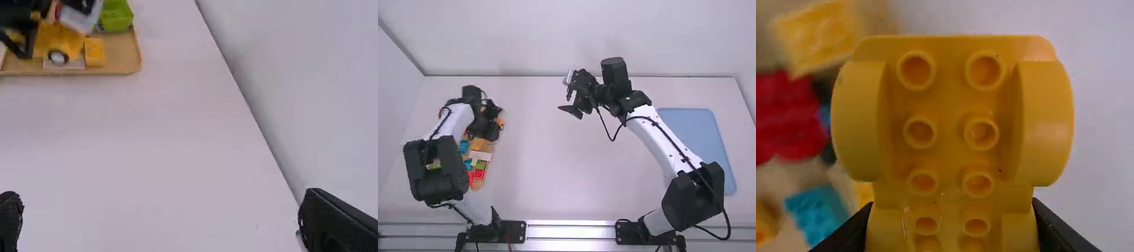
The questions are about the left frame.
The plain yellow block near (94, 52) has a width of 35 mm.
